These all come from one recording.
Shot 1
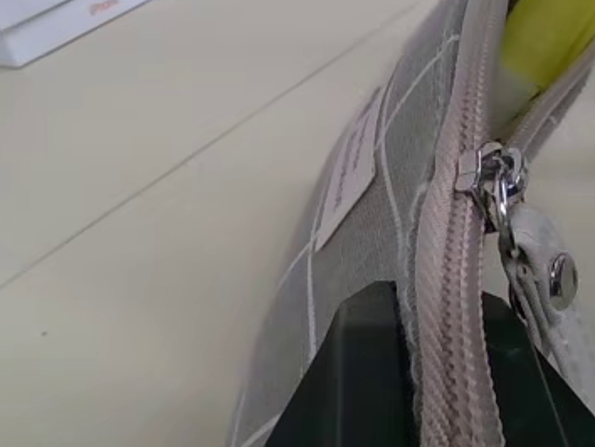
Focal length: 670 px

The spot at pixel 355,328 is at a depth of 0.075 m.
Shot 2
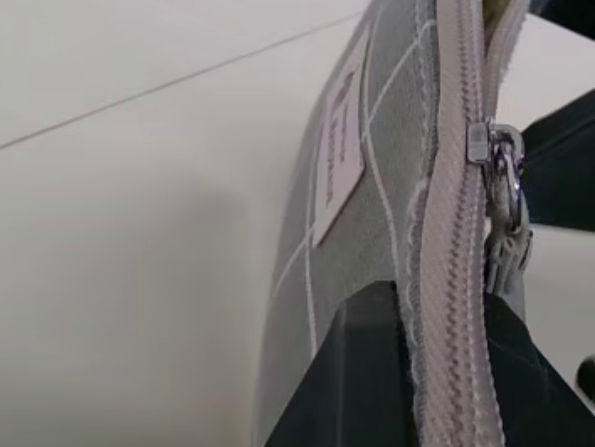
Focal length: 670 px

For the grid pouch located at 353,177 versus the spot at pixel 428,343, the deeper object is the grid pouch located at 353,177.
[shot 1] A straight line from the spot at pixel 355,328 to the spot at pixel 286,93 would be 0.298 m long.
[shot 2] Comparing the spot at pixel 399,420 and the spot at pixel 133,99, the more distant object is the spot at pixel 133,99.
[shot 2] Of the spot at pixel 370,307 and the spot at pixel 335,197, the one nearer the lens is the spot at pixel 370,307.
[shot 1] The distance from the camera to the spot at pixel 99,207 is 0.303 m.
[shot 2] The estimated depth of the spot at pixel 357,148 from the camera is 0.123 m.
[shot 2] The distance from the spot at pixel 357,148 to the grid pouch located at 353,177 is 0.006 m.
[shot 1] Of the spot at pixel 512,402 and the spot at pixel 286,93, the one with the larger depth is the spot at pixel 286,93.
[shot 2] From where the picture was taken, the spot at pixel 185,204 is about 0.266 m away.
